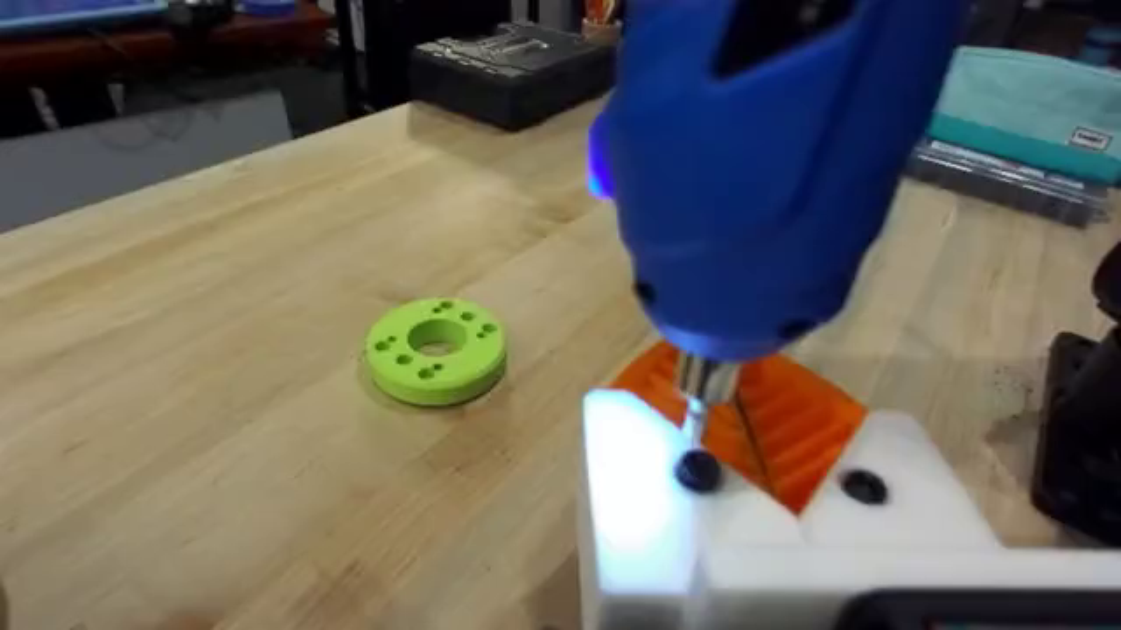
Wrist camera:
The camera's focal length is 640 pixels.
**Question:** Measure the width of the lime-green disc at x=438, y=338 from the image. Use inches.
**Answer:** 3.4 in

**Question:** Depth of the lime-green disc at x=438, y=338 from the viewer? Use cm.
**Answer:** 42.9 cm

